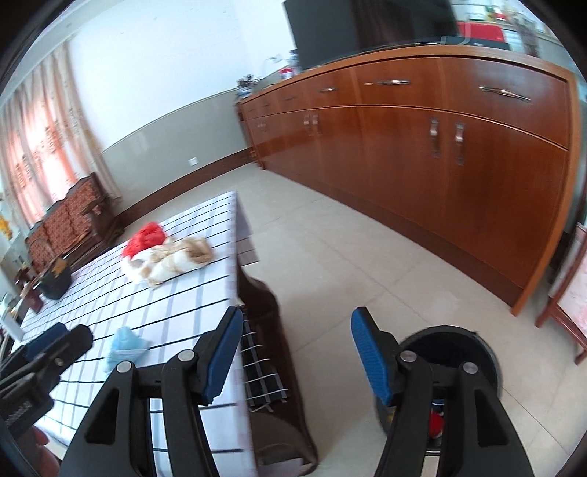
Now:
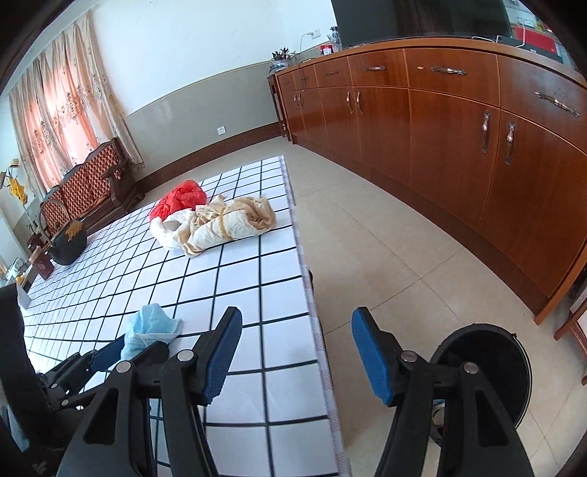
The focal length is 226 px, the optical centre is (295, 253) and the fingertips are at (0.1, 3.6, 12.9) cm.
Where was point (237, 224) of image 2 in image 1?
[182, 260]
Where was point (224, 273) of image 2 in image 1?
[176, 300]
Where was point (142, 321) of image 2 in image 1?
[117, 341]
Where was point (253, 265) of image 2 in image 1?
[197, 292]
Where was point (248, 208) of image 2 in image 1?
[190, 247]
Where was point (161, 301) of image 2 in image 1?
[131, 325]
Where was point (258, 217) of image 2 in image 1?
[200, 253]
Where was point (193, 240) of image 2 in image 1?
[153, 274]
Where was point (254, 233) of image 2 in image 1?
[196, 267]
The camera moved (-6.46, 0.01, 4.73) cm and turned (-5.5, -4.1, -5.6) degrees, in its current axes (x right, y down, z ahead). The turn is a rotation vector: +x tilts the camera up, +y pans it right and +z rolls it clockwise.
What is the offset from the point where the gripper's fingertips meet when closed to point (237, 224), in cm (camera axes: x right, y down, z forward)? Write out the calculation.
Match in image 1: (182, 260)
Lens distortion: too large to triangulate
Depth by eye ≈ 22.4 cm
Right of the camera ≈ -5.9 cm
Down from the camera ≈ -3.0 cm
Offset = (right, down, depth) − fingertips = (-5.9, -3.0, 22.4) − (0.1, 3.6, 12.9) = (-6.0, -6.6, 9.5) cm
Is that point where the fingertips would close? no
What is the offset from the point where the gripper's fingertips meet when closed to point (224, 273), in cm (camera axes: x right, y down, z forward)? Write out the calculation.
Match in image 1: (176, 300)
Lens distortion: too large to triangulate
Depth by eye ≈ 21.9 cm
Right of the camera ≈ -7.1 cm
Down from the camera ≈ 2.1 cm
Offset = (right, down, depth) − fingertips = (-7.1, 2.1, 21.9) − (0.1, 3.6, 12.9) = (-7.2, -1.5, 9.0) cm
Is that point where the fingertips would close? no
